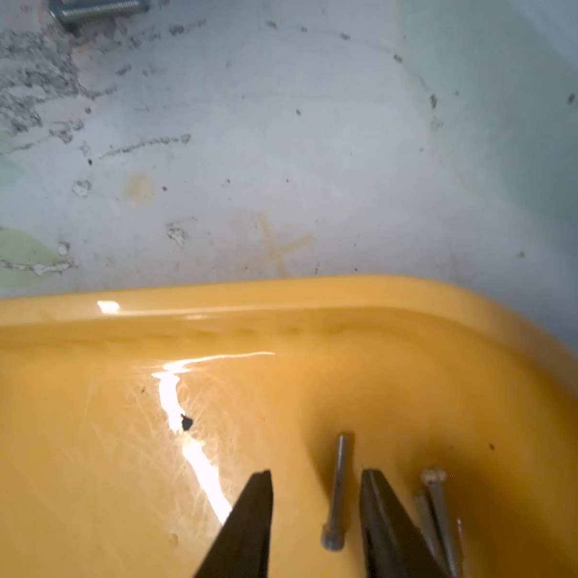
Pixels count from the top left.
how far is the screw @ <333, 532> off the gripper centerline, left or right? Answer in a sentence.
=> It comes to 0.9 centimetres right.
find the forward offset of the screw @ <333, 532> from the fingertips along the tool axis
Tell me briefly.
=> About 0.8 centimetres.
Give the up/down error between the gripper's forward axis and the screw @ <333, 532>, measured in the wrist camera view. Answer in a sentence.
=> Go 3.5 centimetres down.
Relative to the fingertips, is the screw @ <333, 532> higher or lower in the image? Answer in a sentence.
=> The screw @ <333, 532> is lower in the image.
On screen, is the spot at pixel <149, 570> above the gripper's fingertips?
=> No.
